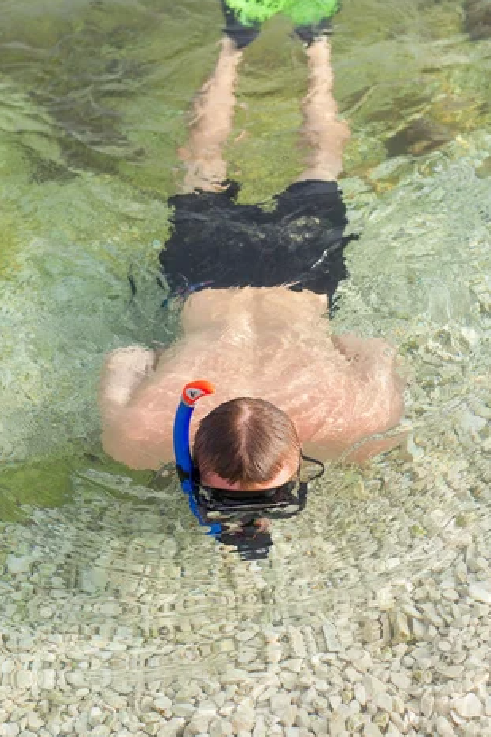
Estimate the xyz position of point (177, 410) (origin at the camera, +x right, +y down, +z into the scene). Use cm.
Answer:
(-28, 17, 377)

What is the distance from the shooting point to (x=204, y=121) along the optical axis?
6.40m

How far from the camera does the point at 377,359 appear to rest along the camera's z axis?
15.0 ft

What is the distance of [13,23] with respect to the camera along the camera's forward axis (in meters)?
7.75

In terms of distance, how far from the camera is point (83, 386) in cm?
470

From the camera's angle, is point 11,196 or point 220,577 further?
point 11,196

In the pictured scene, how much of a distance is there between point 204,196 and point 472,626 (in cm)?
314

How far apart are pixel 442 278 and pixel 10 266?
2531 mm

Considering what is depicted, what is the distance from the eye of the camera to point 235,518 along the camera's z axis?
3.64 m

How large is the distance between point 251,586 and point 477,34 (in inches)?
207

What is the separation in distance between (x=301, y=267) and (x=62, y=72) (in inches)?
129

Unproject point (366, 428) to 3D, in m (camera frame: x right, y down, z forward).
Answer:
(0.56, 0.27, 4.22)

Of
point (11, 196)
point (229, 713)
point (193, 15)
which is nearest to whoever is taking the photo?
point (229, 713)

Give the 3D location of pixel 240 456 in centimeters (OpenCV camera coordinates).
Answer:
(-2, 32, 336)

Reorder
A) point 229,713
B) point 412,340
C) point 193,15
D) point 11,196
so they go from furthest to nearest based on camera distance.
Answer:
1. point 193,15
2. point 11,196
3. point 412,340
4. point 229,713

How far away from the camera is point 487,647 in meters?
3.35

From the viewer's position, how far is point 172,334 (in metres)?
4.86

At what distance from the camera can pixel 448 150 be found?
19.9 feet

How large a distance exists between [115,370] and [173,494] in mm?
799

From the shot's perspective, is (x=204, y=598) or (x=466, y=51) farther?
(x=466, y=51)

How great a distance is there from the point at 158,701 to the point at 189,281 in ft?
7.68

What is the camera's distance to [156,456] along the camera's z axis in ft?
13.4

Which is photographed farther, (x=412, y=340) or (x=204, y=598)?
(x=412, y=340)
